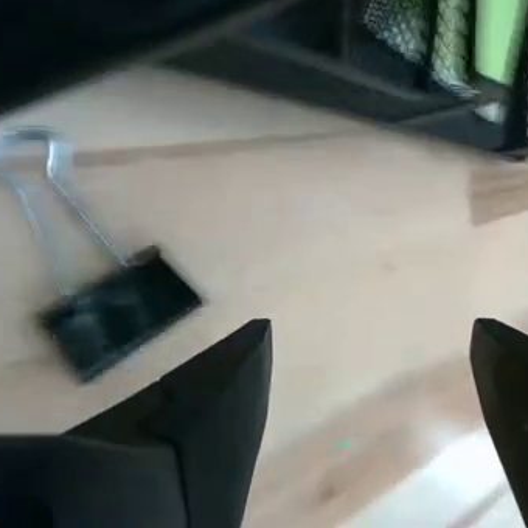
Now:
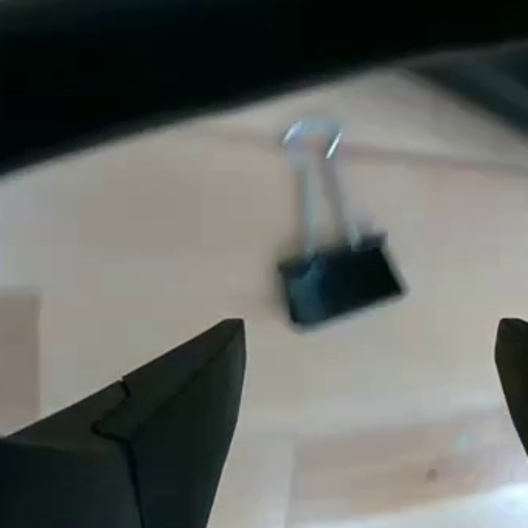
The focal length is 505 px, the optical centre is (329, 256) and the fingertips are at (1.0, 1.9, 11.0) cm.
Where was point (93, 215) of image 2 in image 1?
out of view
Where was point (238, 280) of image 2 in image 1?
out of view
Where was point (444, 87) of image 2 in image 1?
[181, 72]
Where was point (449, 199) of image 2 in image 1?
[226, 187]
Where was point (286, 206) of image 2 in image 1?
[21, 244]
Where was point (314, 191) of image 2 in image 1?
[52, 218]
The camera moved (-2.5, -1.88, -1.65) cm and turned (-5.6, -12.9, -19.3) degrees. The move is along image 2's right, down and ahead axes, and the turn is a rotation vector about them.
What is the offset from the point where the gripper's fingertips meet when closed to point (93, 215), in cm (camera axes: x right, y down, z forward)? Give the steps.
Match in image 1: out of view, so can't triangulate
Estimated depth ≈ 12.1 cm
Right of the camera = (x - centre x) · depth / focal length = (93 - 329) · 12.1 / 505 = -5.7 cm
Down from the camera = (y - centre y) · depth / focal length = (215 - 256) · 12.1 / 505 = -1.0 cm
From the fingertips = (right, down, depth) - fingertips = (-5.7, -1.0, 12.1) - (1.0, 1.9, 11.0) = (-6.7, -2.9, 1.1) cm
Between the fingers? no
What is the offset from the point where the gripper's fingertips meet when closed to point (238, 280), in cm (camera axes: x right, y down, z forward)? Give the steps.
Match in image 1: out of view, so can't triangulate
Estimated depth ≈ 14.1 cm
Right of the camera = (x - centre x) · depth / focal length = (238 - 329) · 14.1 / 505 = -2.5 cm
Down from the camera = (y - centre y) · depth / focal length = (280 - 256) · 14.1 / 505 = 0.7 cm
From the fingertips = (right, down, depth) - fingertips = (-2.5, 0.7, 14.1) - (1.0, 1.9, 11.0) = (-3.5, -1.2, 3.1) cm
Between the fingers? no
